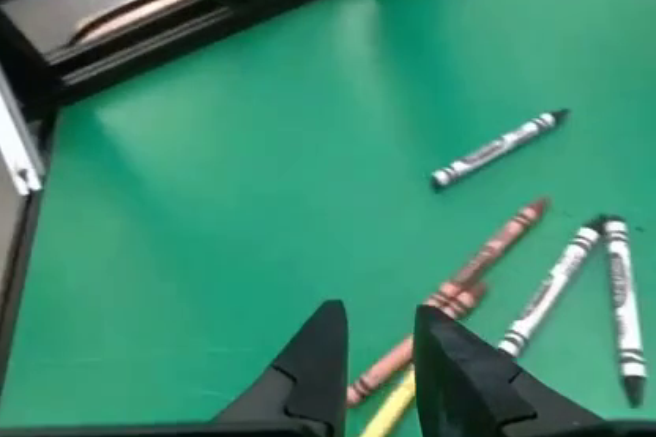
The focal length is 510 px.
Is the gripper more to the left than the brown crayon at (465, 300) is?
yes
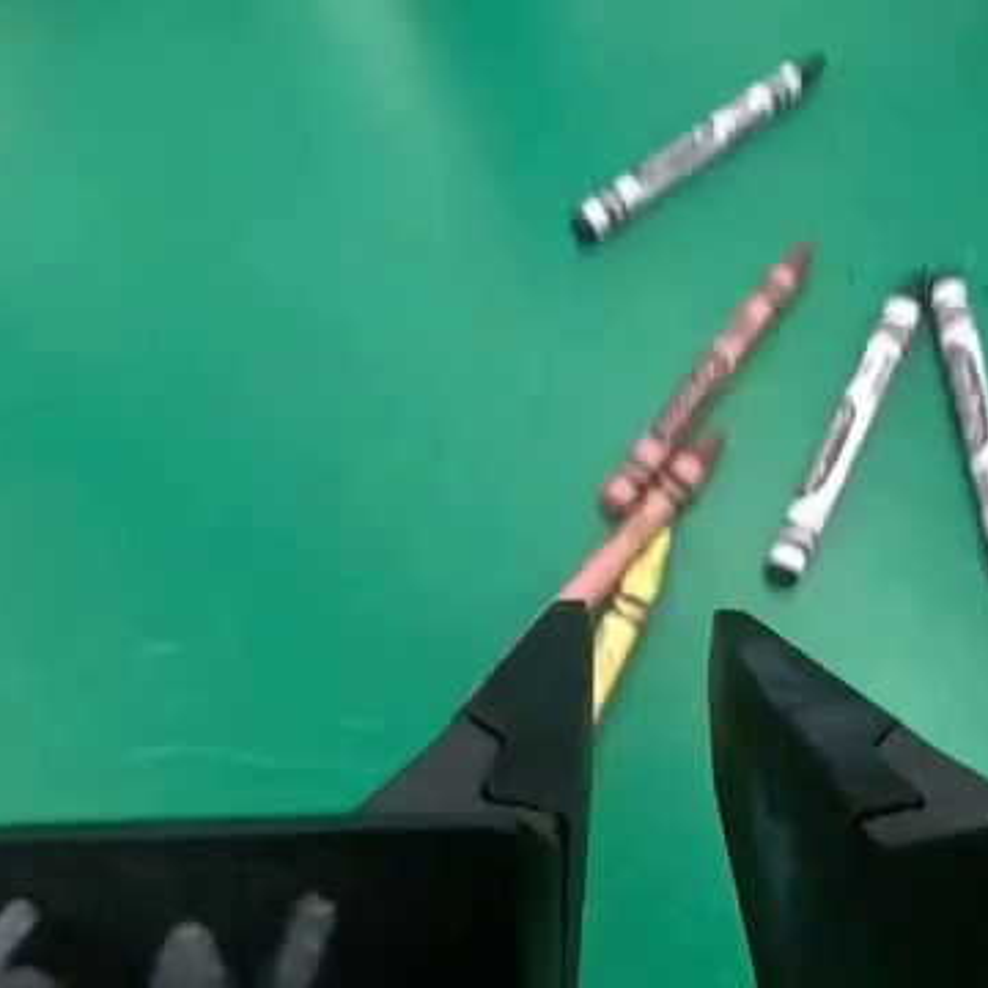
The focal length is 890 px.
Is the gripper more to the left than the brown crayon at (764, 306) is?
yes
